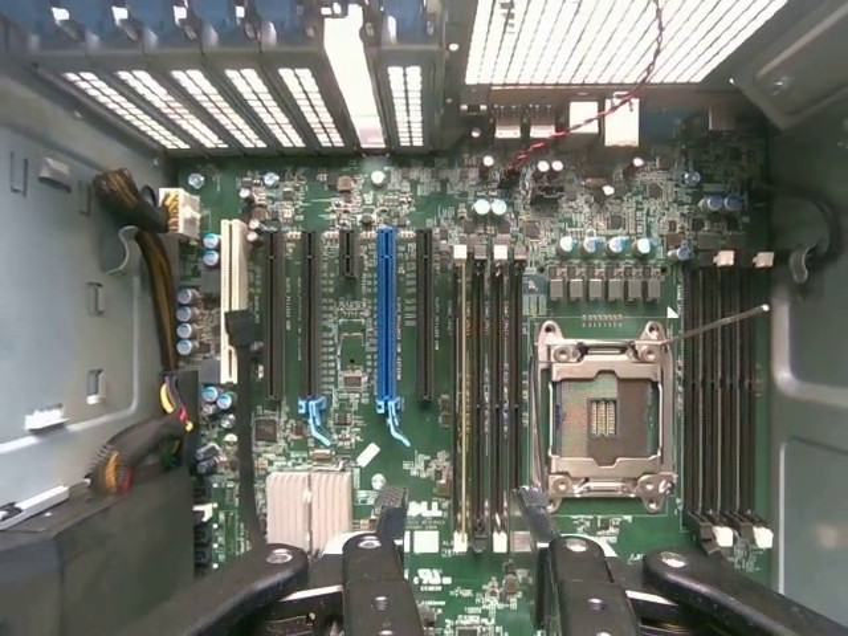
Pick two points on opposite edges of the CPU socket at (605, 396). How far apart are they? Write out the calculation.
Real span ~ 8.5 cm
Edge pixels: (605, 339), (605, 497)
Span in pixels = 497 - 339 = 158 px
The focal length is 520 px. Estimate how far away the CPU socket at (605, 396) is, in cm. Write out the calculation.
Depth = focal length * real span / span in pixels = 520 * 8.5 / 158 = 28.0 cm
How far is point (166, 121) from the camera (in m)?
0.24
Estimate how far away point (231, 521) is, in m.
0.29
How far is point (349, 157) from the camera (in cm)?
28.8
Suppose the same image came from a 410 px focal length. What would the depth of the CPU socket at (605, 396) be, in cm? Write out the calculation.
Depth = focal length * real span / span in pixels = 410 * 8.5 / 158 = 22.1 cm
